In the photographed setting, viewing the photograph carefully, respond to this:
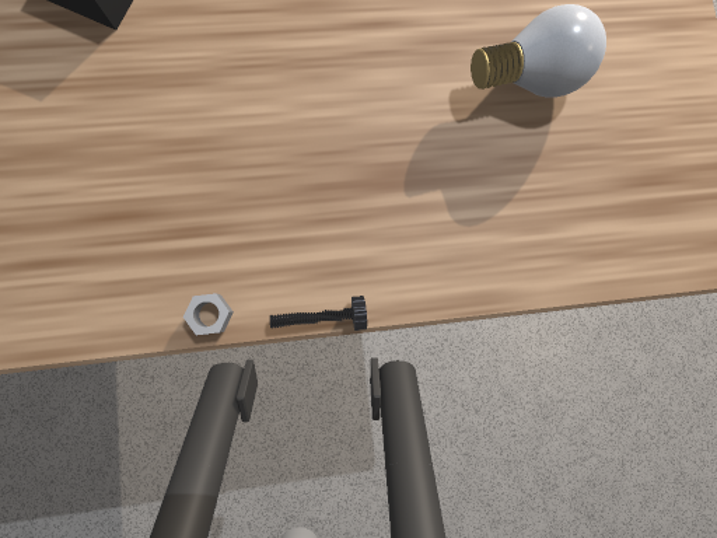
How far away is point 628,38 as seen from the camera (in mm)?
212

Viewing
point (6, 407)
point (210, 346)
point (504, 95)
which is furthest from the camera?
point (6, 407)

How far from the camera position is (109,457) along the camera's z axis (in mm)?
845

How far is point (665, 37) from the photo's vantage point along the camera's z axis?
0.701ft

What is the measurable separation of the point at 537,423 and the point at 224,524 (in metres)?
0.698

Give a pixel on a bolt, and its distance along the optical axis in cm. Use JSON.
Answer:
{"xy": [353, 314], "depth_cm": 17.3}

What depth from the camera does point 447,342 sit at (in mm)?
930

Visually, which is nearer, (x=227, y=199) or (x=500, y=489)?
(x=227, y=199)

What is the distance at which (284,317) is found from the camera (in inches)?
6.76

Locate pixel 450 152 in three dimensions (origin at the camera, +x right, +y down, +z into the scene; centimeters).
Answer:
(4.3, -5.5, 19.6)

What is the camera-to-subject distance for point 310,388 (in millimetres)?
893

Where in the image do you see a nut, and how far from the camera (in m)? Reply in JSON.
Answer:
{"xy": [196, 308], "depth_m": 0.172}

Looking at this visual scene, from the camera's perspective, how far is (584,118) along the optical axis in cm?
20.4

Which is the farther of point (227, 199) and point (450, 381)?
point (450, 381)

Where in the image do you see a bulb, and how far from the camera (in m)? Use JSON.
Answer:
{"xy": [545, 53], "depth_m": 0.173}

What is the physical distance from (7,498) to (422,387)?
0.863m

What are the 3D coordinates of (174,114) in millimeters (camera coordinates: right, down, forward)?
(-84, -70, 188)

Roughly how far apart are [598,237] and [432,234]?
81mm

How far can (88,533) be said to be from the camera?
2.704 ft

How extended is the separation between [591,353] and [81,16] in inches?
41.65
